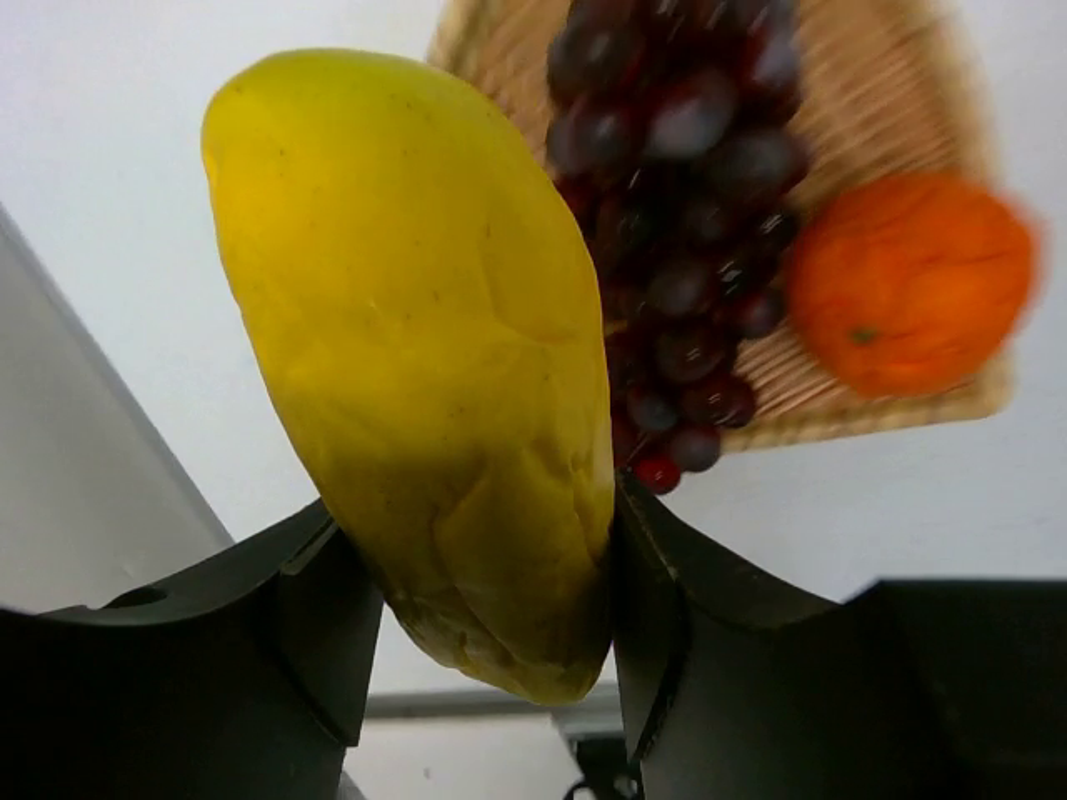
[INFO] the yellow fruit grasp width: 4.8 centimetres
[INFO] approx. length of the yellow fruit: 10.9 centimetres
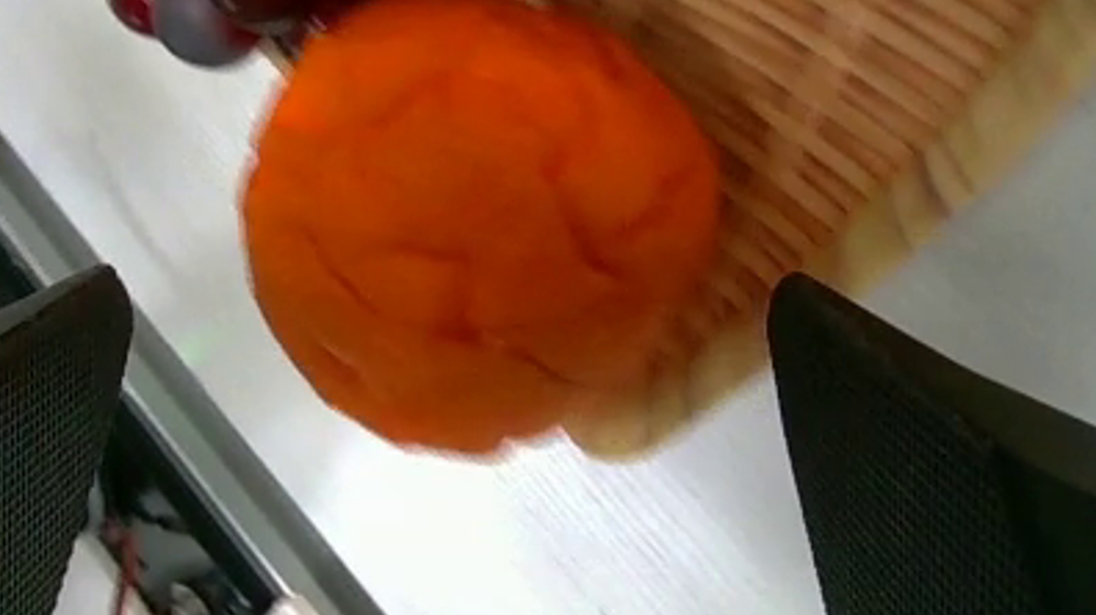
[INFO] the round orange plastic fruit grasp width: 6.2 centimetres
